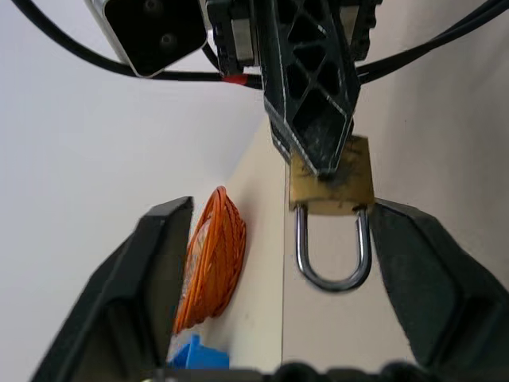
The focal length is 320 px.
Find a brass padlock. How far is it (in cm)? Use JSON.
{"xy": [345, 194], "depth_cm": 8.7}
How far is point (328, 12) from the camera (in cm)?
9.3
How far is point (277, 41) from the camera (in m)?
0.091
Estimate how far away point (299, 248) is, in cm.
9.3
